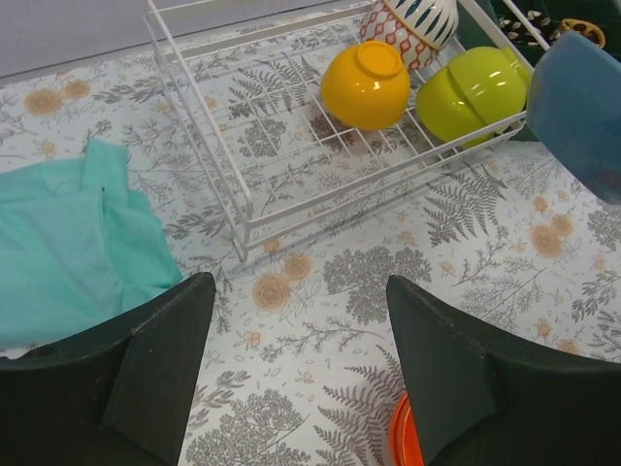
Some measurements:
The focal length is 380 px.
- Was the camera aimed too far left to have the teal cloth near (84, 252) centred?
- no
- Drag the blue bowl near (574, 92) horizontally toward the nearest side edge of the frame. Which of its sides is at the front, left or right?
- right
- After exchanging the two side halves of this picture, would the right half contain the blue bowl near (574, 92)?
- no
